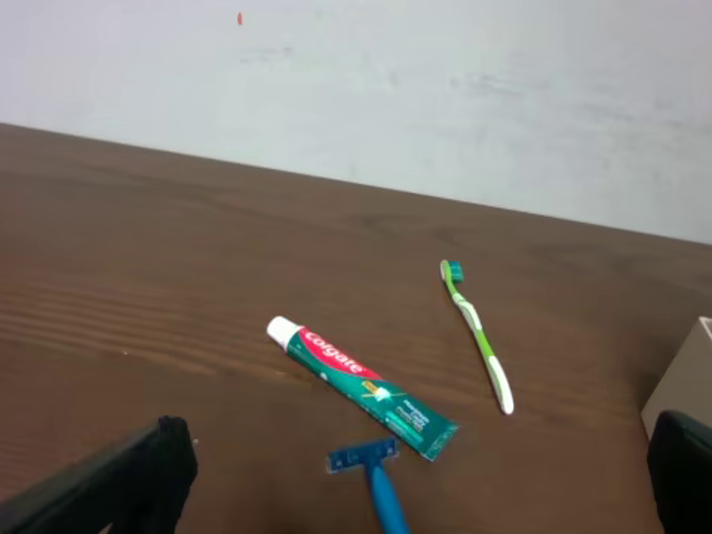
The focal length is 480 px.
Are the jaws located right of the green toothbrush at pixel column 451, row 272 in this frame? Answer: nope
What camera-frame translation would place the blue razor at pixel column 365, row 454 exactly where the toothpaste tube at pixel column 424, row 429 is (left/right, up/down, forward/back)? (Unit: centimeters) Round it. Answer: right: 3 centimeters, then up: 1 centimeter, then forward: 1 centimeter
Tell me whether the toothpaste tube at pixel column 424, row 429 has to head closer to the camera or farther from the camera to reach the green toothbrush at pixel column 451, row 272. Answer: farther
